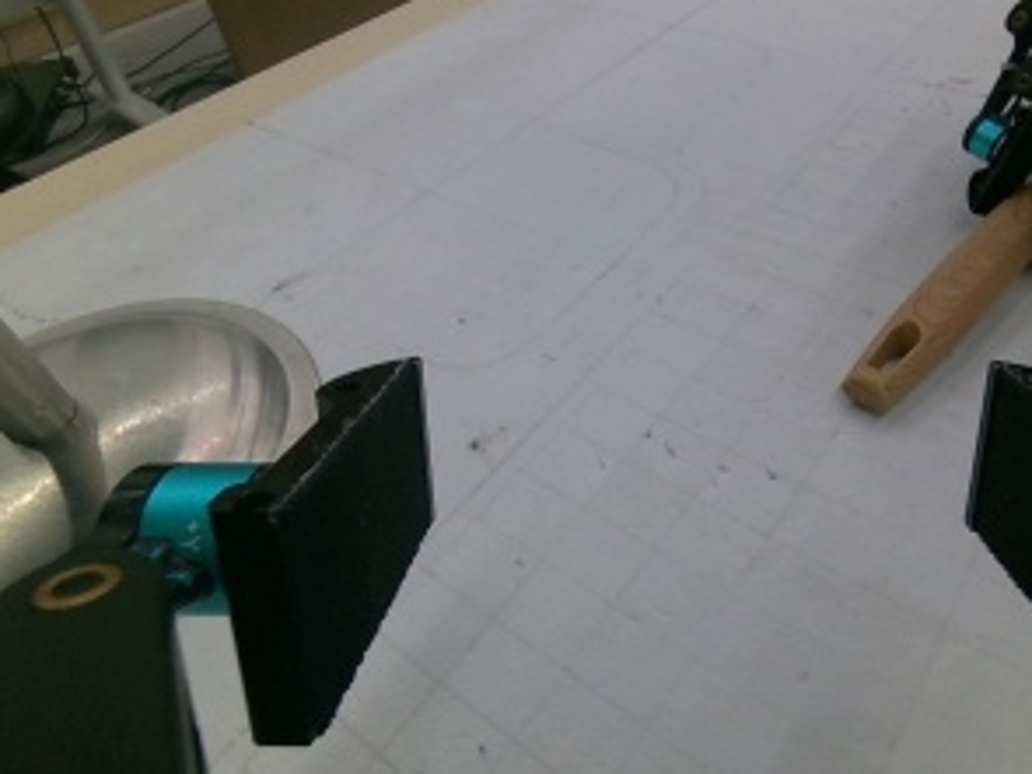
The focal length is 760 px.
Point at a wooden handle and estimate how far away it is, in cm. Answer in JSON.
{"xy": [984, 264], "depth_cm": 25.7}
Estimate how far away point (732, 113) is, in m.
0.378
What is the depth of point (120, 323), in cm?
27.7
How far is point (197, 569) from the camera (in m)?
0.073
